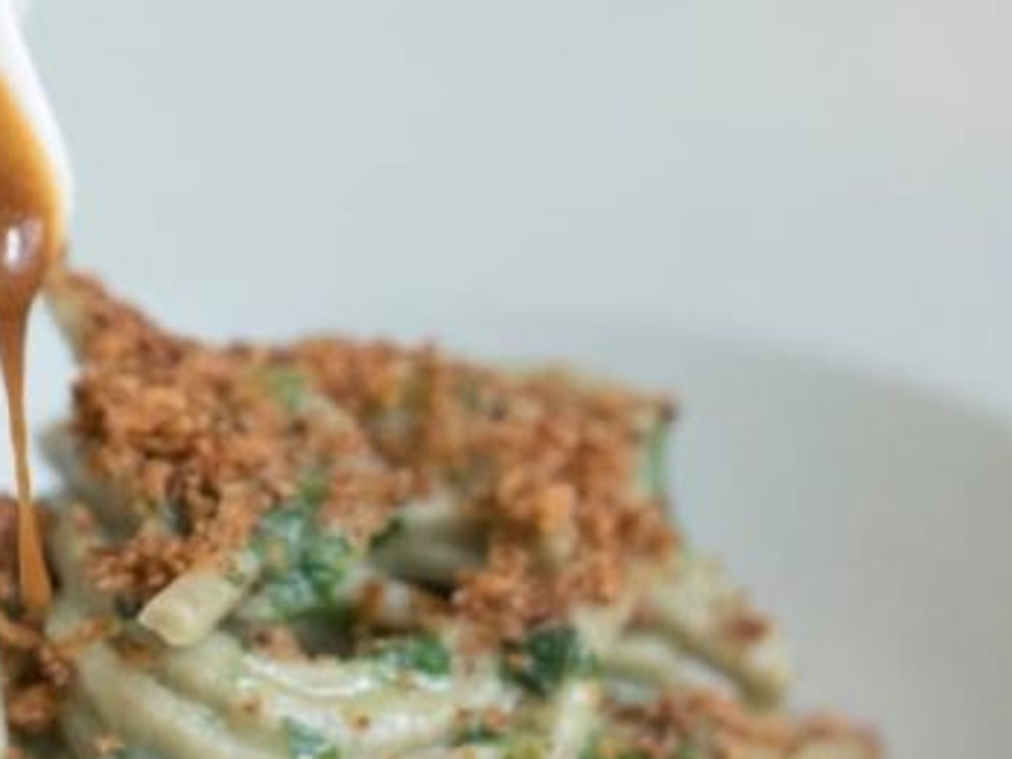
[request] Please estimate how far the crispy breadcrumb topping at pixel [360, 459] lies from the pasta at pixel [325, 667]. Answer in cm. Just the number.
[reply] 2.7
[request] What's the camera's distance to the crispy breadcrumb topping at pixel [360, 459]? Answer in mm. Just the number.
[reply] 362
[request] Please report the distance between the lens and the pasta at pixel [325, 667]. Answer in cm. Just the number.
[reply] 34.1
